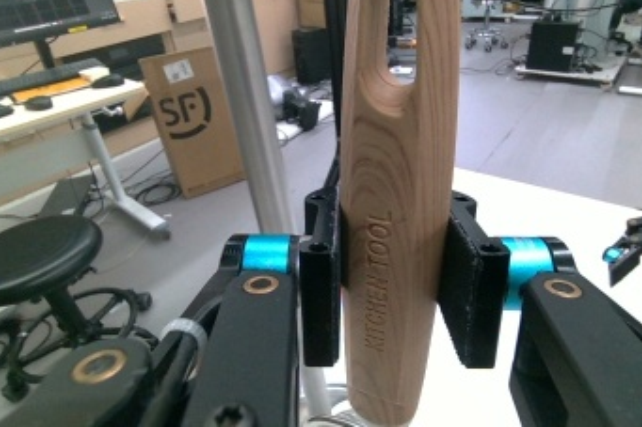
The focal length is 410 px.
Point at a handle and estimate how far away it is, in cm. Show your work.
Pixel: (390, 258)
Endpoints: (341, 197), (448, 201)
Size in the image = √((448 − 341)² + (201 − 197)²) = 107 px
Actual size ≈ 2.4 cm
Distance = focal length × actual size ÷ size in the image = 410 × 2.4 ÷ 107 = 9.2 cm
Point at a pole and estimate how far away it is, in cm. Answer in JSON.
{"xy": [243, 108], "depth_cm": 17.6}
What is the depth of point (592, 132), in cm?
226.4
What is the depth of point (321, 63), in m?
3.123
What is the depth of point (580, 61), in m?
2.921
